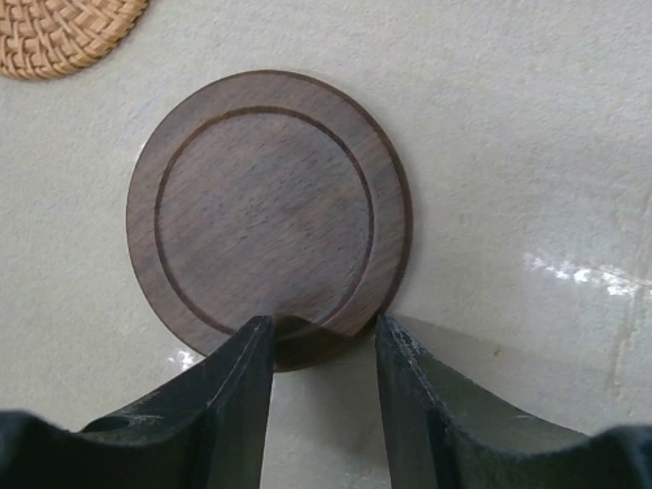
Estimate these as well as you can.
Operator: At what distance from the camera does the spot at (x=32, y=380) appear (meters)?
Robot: I'd say 0.184m.
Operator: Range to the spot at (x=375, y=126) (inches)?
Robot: Close to 5.8in.
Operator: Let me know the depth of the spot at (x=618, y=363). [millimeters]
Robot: It's 136mm away.
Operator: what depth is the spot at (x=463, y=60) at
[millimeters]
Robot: Its depth is about 145mm.
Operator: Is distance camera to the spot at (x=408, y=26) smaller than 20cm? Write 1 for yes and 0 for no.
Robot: 1
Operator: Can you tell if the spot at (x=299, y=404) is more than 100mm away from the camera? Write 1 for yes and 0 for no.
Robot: 1
